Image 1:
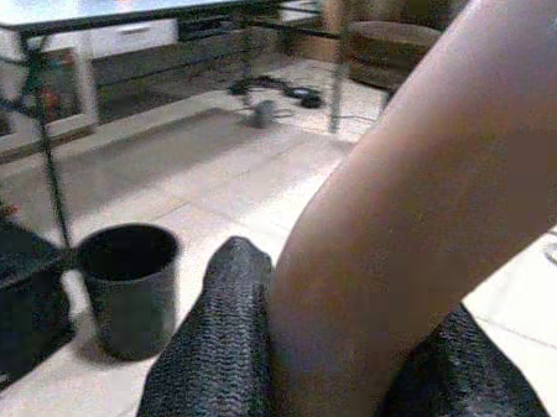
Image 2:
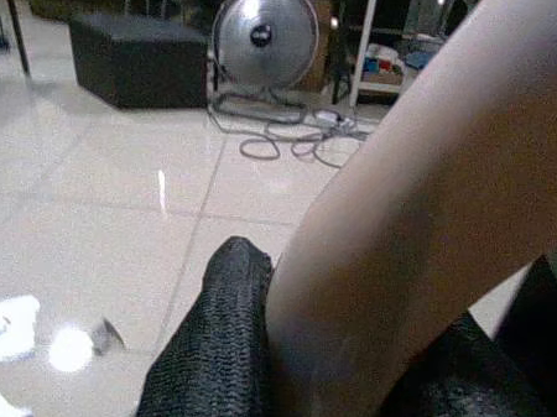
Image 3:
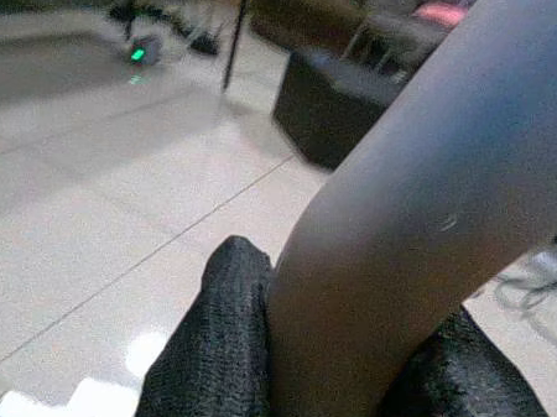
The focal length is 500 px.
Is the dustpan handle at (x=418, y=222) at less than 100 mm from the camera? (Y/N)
Y
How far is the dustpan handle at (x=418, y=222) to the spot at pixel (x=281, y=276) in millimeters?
21 mm
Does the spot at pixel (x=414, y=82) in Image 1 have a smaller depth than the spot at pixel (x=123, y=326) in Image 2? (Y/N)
Y
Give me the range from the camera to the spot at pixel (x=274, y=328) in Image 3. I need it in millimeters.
68 mm
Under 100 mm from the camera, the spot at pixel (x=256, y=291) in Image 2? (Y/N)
Y
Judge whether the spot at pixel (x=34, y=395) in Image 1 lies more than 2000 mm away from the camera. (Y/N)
N
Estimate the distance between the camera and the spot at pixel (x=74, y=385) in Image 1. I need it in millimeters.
1016 mm
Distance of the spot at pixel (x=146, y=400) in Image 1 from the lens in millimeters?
61 mm
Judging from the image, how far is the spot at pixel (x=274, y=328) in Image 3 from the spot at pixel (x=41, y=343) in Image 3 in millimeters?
886 mm
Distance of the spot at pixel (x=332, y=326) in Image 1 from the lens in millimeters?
63 mm
